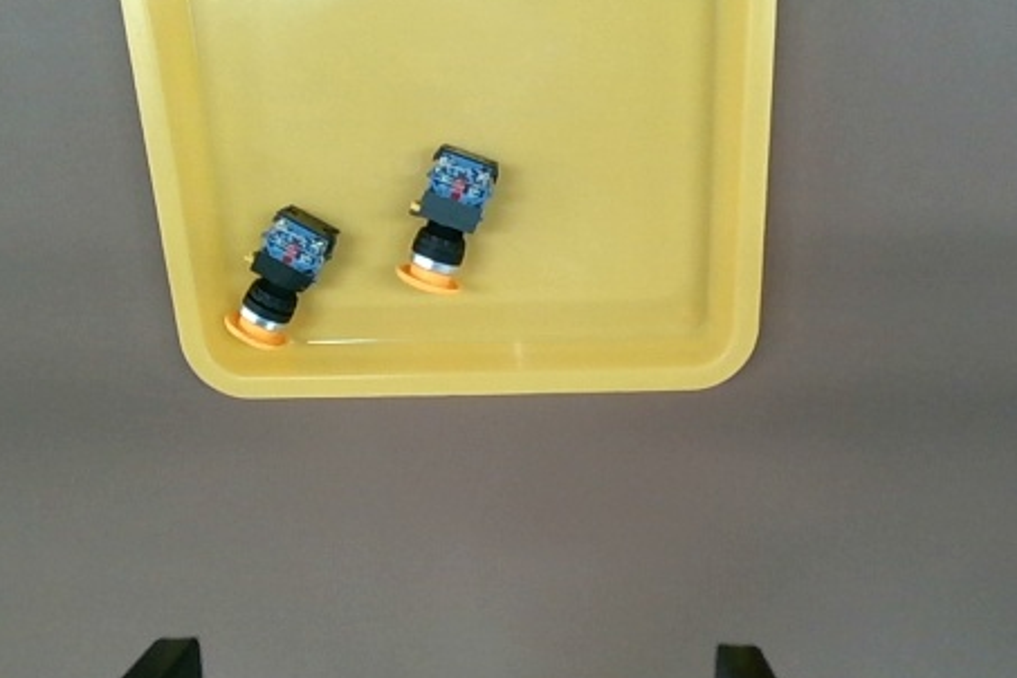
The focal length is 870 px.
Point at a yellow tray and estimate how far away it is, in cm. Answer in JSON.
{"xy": [578, 34], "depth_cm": 46.7}
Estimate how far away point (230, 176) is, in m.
0.501
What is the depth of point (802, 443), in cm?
54.1
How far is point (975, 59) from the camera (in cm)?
46.3
